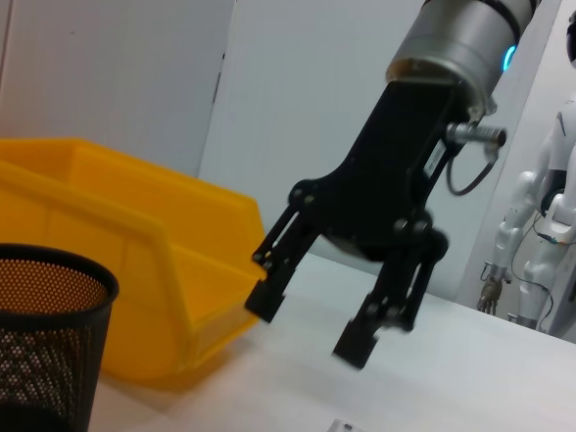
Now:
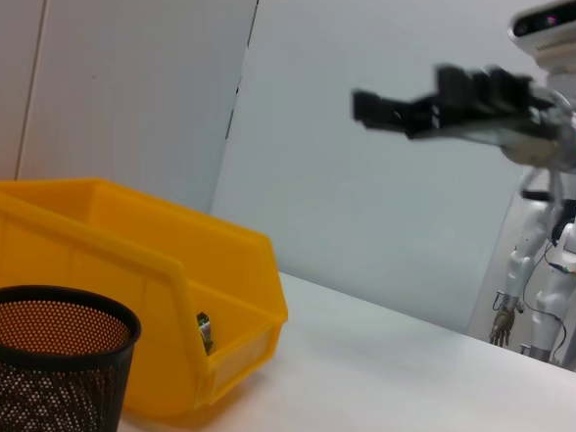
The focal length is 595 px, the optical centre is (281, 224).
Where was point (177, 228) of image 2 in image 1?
[161, 190]
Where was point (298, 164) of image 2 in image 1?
[287, 128]
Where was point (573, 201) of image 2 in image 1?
[563, 171]
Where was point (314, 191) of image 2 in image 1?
[304, 157]
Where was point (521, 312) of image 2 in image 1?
[509, 282]
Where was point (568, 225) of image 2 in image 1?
[558, 196]
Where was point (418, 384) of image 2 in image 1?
[406, 350]
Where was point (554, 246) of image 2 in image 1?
[543, 216]
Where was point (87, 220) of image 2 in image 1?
[68, 182]
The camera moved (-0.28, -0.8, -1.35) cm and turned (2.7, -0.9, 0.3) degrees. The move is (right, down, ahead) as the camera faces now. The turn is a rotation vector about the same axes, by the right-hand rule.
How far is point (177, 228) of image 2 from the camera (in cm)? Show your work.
Match in image 1: (161, 190)
Lens distortion: small
Without the rotation = (161, 190) rotated by (-2.7, 0.9, -0.3) degrees = (171, 219)
Parallax in y = 219 - 228 = -9 px, too small to triangulate
Depth ~ 52.1 cm
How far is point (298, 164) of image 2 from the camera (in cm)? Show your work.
Match in image 1: (287, 128)
Lens distortion: small
Without the rotation = (287, 128) rotated by (-2.7, 0.9, -0.3) degrees = (296, 156)
Parallax in y = 156 - 164 = -8 px, too small to triangulate
Depth ~ 83.5 cm
